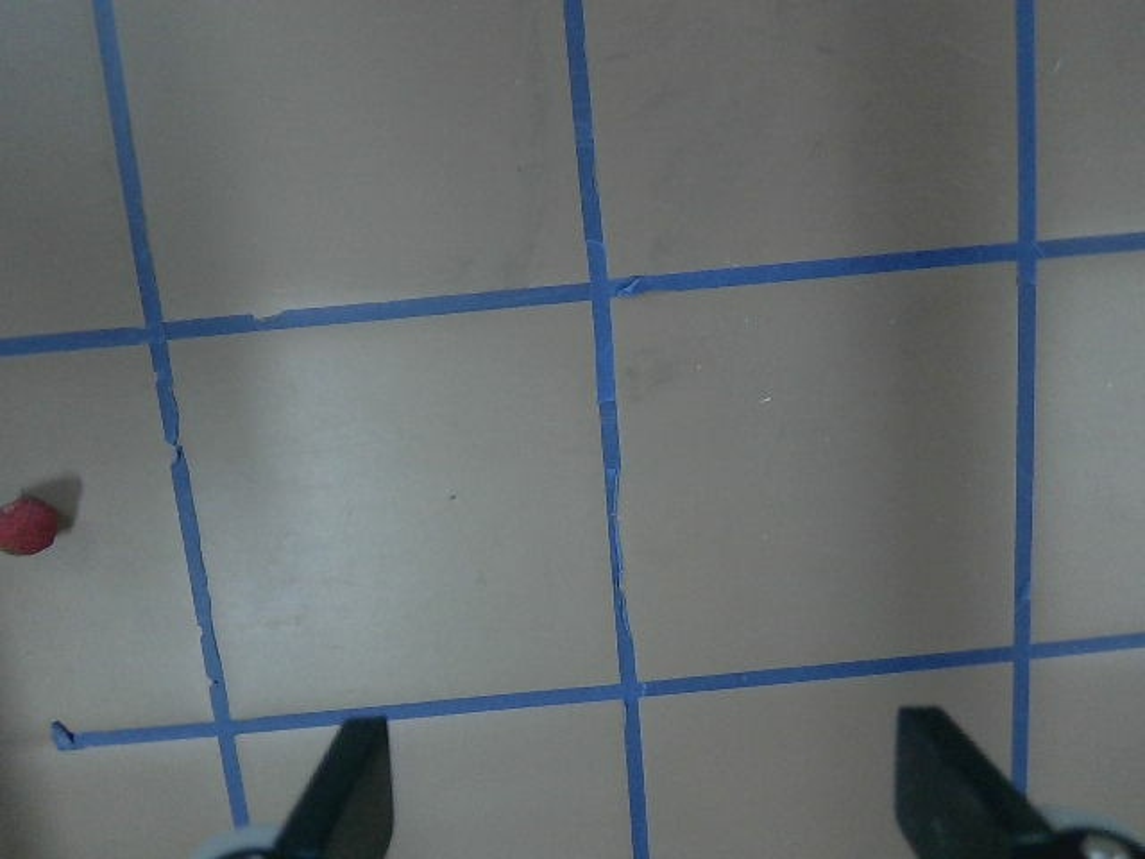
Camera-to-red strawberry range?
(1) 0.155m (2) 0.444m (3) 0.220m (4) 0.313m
2
